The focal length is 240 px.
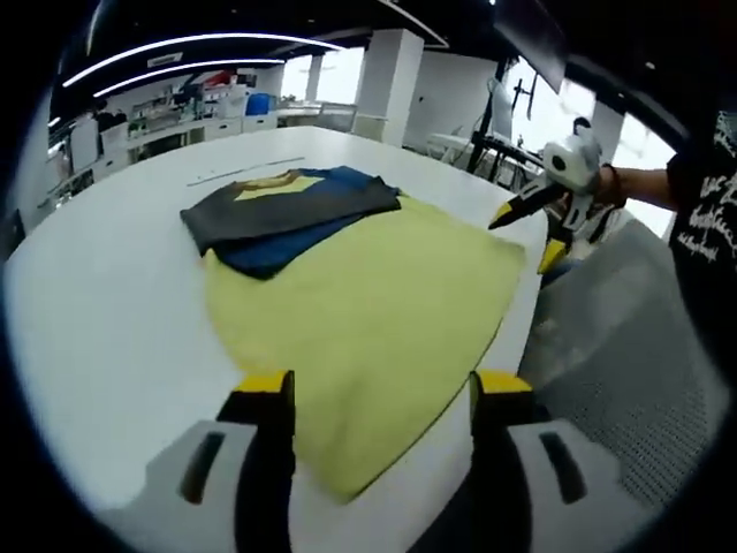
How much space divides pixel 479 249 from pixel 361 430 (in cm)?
27.9

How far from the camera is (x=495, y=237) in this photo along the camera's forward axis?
1.183 ft

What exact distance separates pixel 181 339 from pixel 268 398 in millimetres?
127

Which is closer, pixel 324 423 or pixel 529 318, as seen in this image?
pixel 324 423

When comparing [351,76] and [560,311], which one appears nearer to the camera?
[560,311]

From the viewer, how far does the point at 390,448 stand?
4.56 inches

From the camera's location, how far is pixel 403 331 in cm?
19.0

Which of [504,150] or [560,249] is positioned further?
[504,150]

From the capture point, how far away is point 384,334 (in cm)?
18.4

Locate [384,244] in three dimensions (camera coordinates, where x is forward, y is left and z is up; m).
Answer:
(0.284, -0.005, 0.031)

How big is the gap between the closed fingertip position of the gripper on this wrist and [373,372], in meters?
0.038

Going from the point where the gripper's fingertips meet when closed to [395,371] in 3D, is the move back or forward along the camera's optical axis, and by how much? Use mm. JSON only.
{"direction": "forward", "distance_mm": 36}

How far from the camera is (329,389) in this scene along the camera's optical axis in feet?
0.462

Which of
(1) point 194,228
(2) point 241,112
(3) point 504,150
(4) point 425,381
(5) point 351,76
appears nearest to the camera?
(4) point 425,381

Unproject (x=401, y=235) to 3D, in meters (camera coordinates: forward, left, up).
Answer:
(0.308, -0.028, 0.045)

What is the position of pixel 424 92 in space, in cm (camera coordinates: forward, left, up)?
(418.3, -97.8, 388.0)

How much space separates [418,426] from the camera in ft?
0.423

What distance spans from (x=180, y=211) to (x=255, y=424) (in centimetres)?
36.0

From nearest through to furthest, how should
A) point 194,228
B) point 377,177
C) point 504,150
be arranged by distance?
point 194,228, point 377,177, point 504,150

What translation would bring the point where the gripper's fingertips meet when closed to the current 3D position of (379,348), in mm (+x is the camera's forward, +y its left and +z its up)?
(49, -3, -7)

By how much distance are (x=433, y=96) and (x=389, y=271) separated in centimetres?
549.2

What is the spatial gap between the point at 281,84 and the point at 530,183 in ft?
25.858

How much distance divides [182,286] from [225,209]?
156 mm

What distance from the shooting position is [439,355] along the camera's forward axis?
0.176m

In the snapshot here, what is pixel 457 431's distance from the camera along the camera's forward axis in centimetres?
12.8

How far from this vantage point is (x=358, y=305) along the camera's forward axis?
0.203m

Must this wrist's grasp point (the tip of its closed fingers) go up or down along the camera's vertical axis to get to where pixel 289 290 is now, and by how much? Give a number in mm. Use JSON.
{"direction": "up", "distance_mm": 33}
